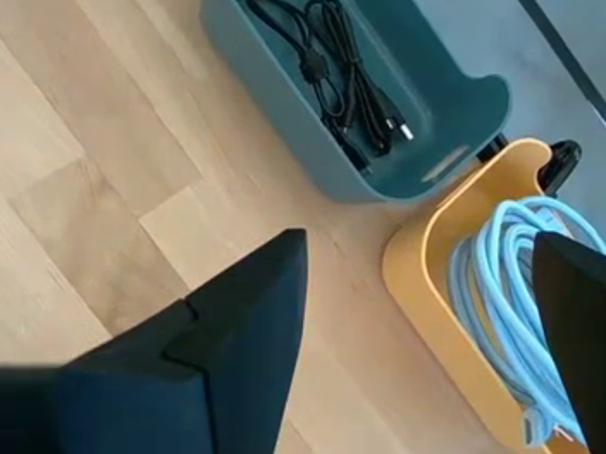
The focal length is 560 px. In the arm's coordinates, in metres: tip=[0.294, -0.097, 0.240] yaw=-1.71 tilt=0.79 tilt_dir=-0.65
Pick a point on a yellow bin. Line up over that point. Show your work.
Yellow bin: at (453, 265)
Going straight down, the gripper lands at: (196, 310)
Error right in the picture: about 0.144 m
Error up in the picture: about 0.027 m
Picture right, in the arm's axes = (cos(yaw), sin(yaw)) = (cos(-1.71), sin(-1.71)) = (-0.139, -0.990)
Picture up, in the arm's axes = (-sin(yaw), cos(yaw)) = (0.990, -0.139)
Move = error right * picture right + error up * picture up = 0.144 * (-0.139, -0.990) + 0.027 * (0.990, -0.139) = (0.007, -0.146) m
Target = tip + move = (0.294, -0.097) + (0.007, -0.146) = (0.301, -0.243) m
Distance to move = sqrt(0.007^2 + (-0.146)^2) = 0.146 m
Already lined up (within 0.02 m)? 0.146 >= 0.02, so no
